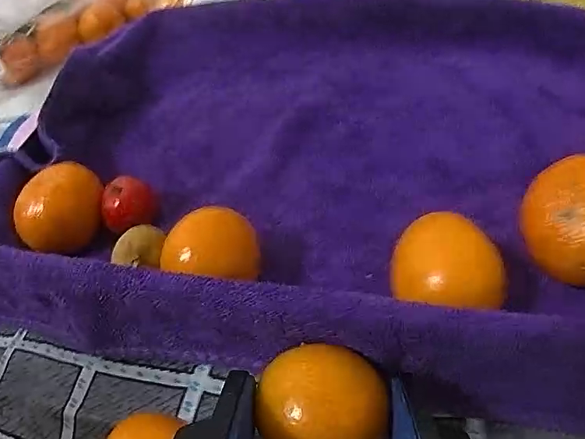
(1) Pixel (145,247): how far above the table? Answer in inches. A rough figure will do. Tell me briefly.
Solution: It's 1 in up.
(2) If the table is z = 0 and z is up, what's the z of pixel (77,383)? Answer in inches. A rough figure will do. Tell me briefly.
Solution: It's 0 in up.
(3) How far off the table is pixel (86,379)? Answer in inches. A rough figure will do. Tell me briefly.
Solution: Its height is 0 in.
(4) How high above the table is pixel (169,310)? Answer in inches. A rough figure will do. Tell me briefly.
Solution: It's 1 in up.
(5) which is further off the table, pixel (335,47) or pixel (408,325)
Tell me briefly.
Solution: Pixel (408,325) is higher.
